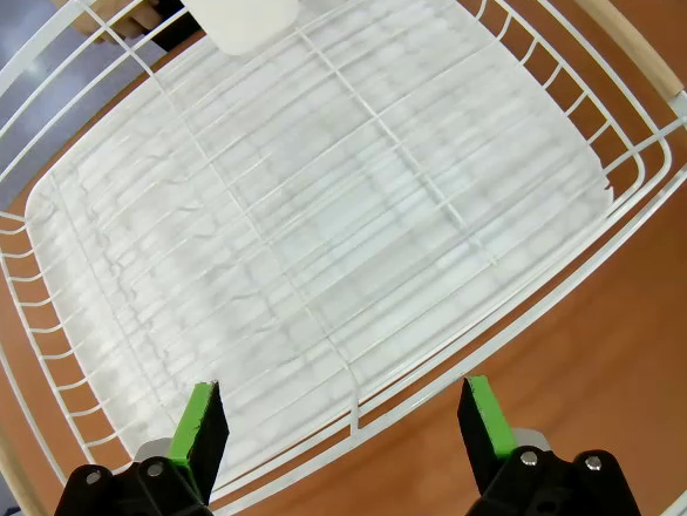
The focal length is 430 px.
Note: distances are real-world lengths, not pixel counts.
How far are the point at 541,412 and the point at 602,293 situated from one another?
0.320 ft

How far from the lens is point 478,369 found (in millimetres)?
277

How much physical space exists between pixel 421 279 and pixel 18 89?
1876 millimetres

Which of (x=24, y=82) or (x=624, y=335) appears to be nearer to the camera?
(x=624, y=335)

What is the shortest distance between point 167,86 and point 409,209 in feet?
0.78

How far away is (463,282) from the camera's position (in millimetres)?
284

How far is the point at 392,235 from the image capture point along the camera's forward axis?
294mm

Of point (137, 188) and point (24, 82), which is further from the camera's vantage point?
point (24, 82)

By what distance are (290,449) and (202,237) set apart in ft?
0.55

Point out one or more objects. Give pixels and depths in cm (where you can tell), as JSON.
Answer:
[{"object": "white holder", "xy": [244, 7], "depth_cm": 24.0}, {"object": "white wire dish rack", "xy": [315, 221]}, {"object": "wooden handle", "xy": [625, 45], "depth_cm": 16.1}]

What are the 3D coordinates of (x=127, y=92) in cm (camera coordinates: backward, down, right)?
(-33.6, -15.4, -19.8)

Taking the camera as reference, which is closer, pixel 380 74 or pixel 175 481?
pixel 175 481

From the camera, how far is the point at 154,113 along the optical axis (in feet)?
1.08

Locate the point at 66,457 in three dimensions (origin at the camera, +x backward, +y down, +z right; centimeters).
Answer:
(-29.3, 17.7, -24.9)

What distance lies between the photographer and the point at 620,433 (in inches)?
10.07

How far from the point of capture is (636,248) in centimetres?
27.4

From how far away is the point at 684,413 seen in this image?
25.0 centimetres

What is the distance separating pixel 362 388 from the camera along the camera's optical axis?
0.924 ft
